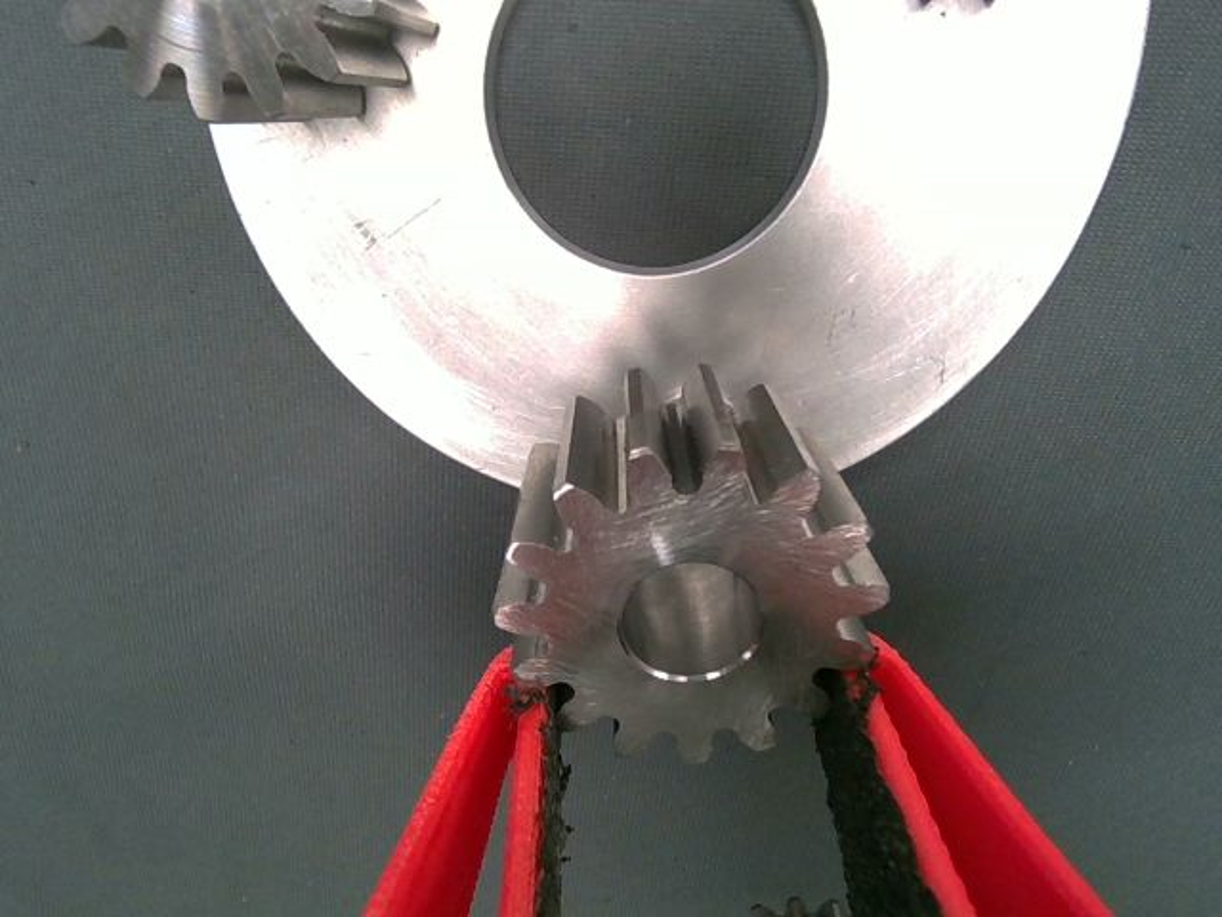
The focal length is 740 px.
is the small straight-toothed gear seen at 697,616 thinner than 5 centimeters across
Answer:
yes
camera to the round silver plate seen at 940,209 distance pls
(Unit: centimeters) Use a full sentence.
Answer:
Along the camera's viewing axis, the round silver plate seen at 940,209 is 11.0 centimeters out.
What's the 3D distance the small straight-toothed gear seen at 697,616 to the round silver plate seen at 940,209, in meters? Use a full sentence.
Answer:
Taking depth into account, the small straight-toothed gear seen at 697,616 and the round silver plate seen at 940,209 are 0.073 meters apart.
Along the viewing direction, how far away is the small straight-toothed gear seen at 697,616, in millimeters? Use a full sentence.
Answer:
The small straight-toothed gear seen at 697,616 has a depth from the camera of 82 millimeters.
